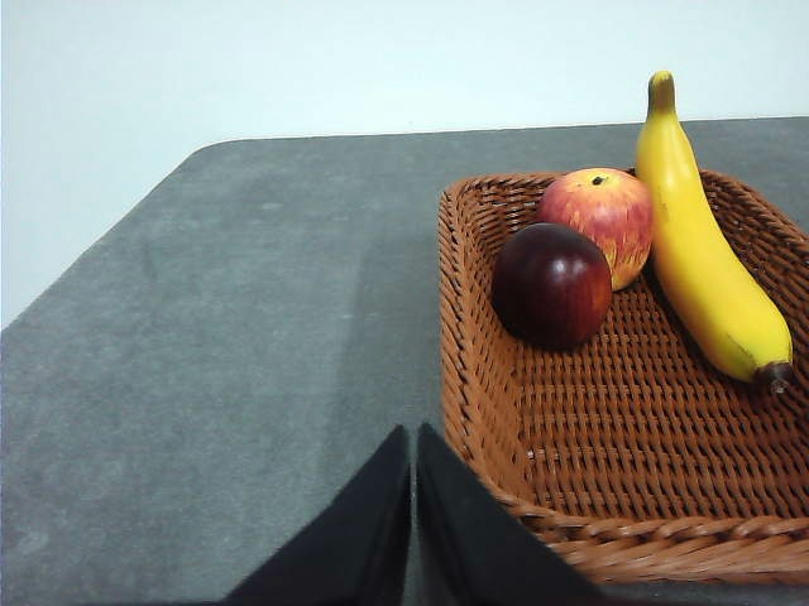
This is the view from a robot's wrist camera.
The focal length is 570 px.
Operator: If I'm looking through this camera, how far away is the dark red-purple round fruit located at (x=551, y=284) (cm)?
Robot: about 28.9 centimetres
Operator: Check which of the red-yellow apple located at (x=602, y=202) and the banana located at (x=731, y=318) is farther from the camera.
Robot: the red-yellow apple
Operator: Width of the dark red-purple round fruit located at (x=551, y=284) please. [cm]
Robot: about 6.2 centimetres
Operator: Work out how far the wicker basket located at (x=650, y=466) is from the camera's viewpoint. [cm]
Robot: about 25.0 centimetres
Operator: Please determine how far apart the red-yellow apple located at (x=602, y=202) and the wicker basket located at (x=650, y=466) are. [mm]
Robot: about 149 millimetres
